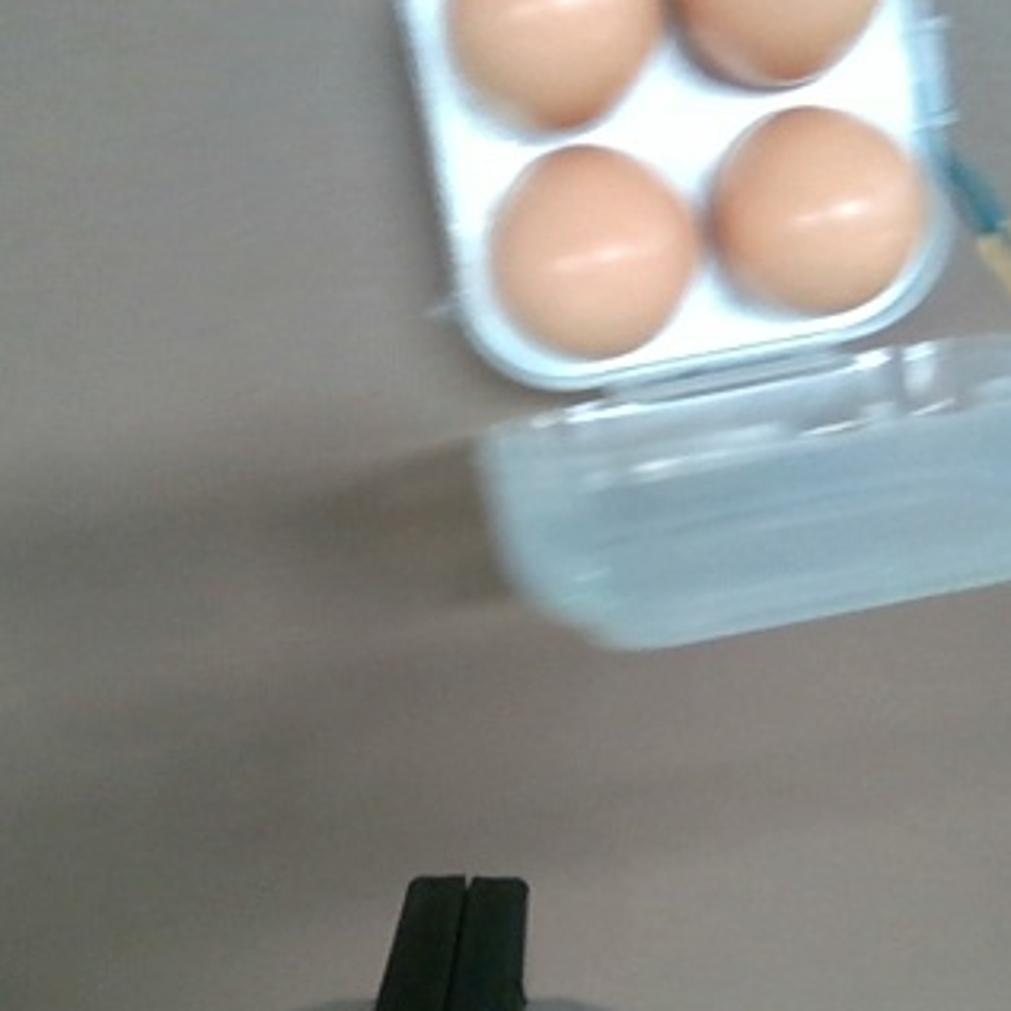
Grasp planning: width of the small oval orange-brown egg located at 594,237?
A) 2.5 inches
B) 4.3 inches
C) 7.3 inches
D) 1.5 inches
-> D
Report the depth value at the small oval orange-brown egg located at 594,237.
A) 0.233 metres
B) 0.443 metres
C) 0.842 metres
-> A
